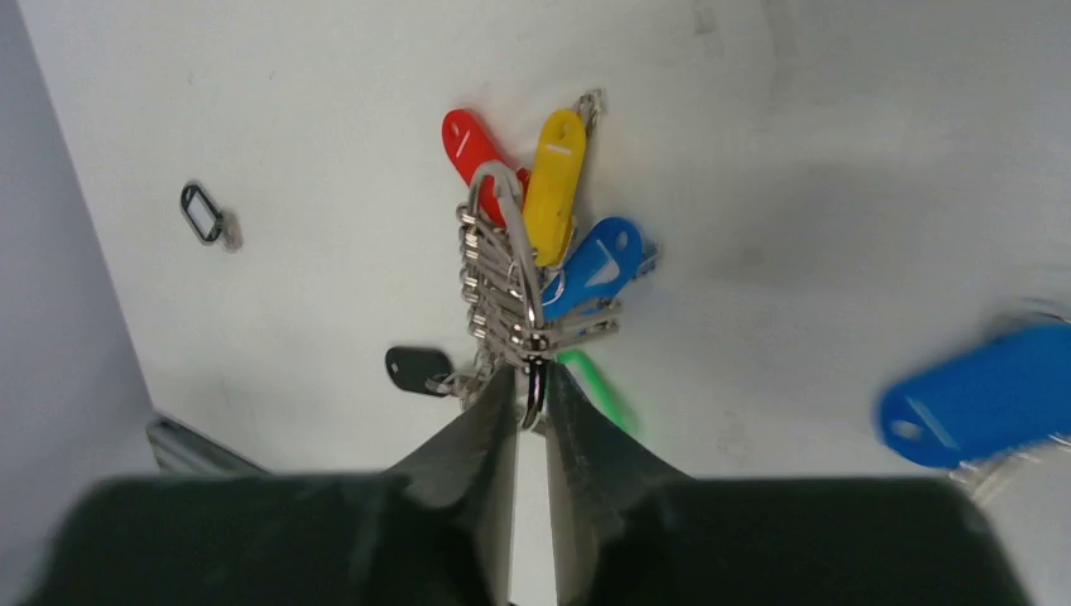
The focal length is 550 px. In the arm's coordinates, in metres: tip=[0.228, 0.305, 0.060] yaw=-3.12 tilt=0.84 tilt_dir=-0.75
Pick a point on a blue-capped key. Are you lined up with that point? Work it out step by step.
Blue-capped key: at (979, 407)
Spot straight below the gripper: (586, 343)
Gap right in the image ≈ 0.095 m
Gap up in the image ≈ 0.006 m (as if seen from straight overhead; perspective puts the point's pixel below the landing spot)
Image right, in the arm's axes = (cos(yaw), sin(yaw)) = (cos(-3.12), sin(-3.12)) = (-1.000, -0.022)
Image up, in the arm's axes = (-sin(yaw), cos(yaw)) = (0.022, -1.000)
Move = gap right * image right + gap up * image up = 0.095 * (-1.000, -0.022) + 0.006 * (0.022, -1.000) = (-0.095, -0.008) m
Goal = tip + move = (0.228, 0.305) + (-0.095, -0.008) = (0.133, 0.297) m
Length of the move = sqrt((-0.095)^2 + (-0.008)^2) = 0.095 m
Lined up (within 0.02 m)? 0.095 >= 0.02, so no
